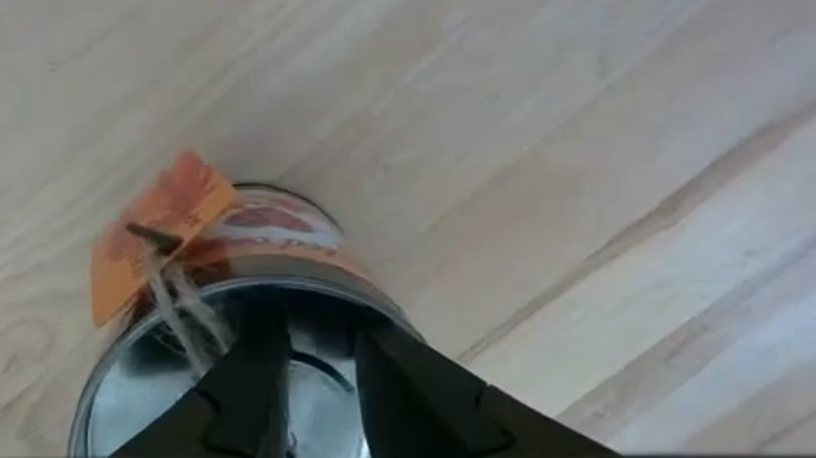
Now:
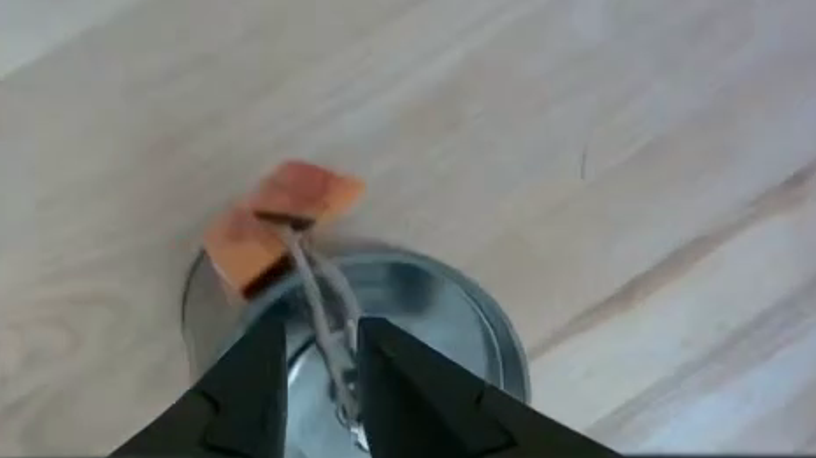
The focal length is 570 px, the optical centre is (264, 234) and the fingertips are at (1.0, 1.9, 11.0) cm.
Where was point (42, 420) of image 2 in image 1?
[38, 419]
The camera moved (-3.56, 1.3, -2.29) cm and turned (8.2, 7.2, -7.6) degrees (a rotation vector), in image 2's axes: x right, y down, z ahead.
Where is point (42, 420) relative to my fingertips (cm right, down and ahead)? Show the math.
Same point in image 1: (38, 419)
Lens distortion: small
Corrected for the turn = (38, 419) rotated by (-8.2, -7.2, 7.6) degrees = (-98, 488)
Disparity in x = -98 − 42 = -140 px
Pixels from centre = -98 − 264 = -362 px
Depth = (focal length × move right − pixels from centre × move ahead) ÷ disparity = (570 × (-3.56) − (-362) × (-2.29)) ÷ (-140) = (-2029.2 − 828.98) ÷ (-140) = -2858.18 ÷ (-140) = 20.4 cm
Right of the camera = (x − centre x) × depth ÷ focal length = (42 − 264) × 20.4 ÷ 570 = -7.9 cm
Down from the camera = (y − centre y) × depth ÷ focal length = (420 − 234) × 20.4 ÷ 570 = 6.7 cm
Offset = (right, down, depth) − fingertips = (-7.9, 6.7, 20.4) − (1.0, 1.9, 11.0) = (-8.9, 4.8, 9.4) cm
If I closed now, would that point be between the fingertips? no
